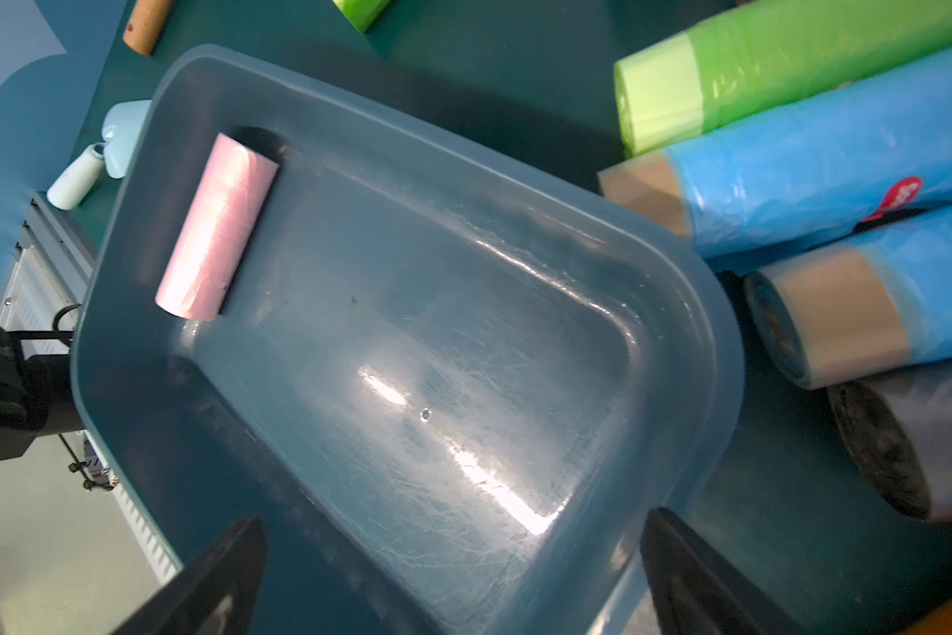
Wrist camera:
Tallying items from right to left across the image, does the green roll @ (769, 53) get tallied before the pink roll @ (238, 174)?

Yes

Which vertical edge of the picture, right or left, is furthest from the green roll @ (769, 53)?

Left

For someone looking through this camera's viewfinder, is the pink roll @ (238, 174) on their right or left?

Left

